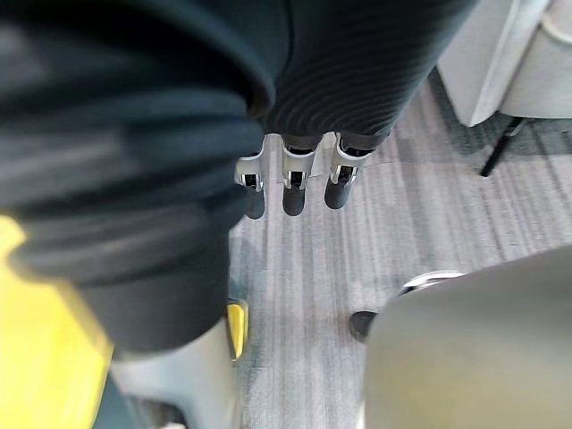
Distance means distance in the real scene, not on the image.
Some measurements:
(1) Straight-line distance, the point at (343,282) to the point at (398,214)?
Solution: 20.6cm
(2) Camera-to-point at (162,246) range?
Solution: 5.2cm
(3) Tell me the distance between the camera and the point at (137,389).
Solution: 6.3cm
